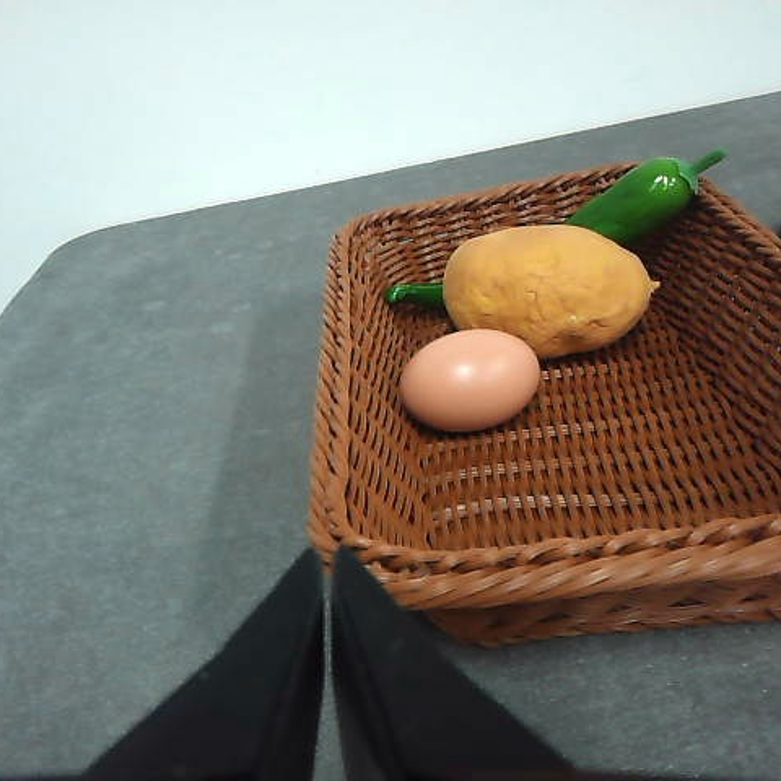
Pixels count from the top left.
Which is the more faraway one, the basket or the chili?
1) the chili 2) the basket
1) the chili

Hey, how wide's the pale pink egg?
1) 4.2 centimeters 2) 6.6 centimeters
1) 4.2 centimeters

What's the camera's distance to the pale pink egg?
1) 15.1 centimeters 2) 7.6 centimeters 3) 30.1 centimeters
3) 30.1 centimeters

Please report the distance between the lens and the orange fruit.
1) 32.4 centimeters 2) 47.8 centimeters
1) 32.4 centimeters

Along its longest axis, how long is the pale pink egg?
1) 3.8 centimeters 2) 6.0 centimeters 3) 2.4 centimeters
2) 6.0 centimeters

